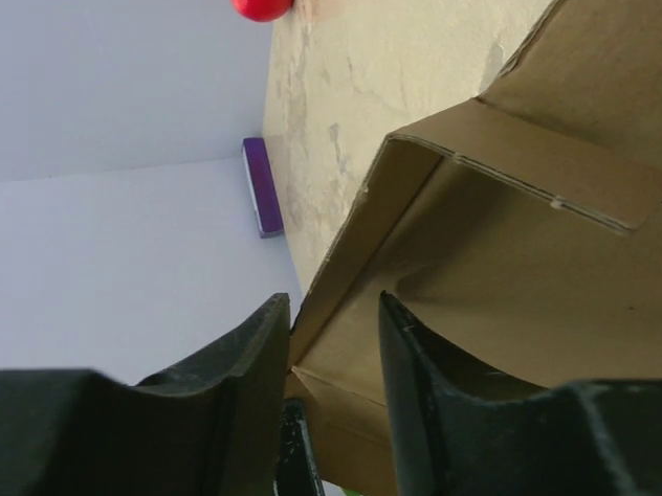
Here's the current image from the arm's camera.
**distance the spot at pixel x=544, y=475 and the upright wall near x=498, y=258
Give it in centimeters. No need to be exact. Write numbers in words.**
Eleven centimetres

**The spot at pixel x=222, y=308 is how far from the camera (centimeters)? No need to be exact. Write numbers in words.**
Seventy-four centimetres

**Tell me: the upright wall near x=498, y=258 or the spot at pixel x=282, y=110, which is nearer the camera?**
The upright wall near x=498, y=258

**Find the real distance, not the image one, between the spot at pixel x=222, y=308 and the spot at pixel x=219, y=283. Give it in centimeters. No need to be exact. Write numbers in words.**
Five centimetres

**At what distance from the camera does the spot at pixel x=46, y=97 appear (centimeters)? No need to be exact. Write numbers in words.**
Sixty centimetres

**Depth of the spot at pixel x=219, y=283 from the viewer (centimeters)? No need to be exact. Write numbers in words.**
Seventy-five centimetres

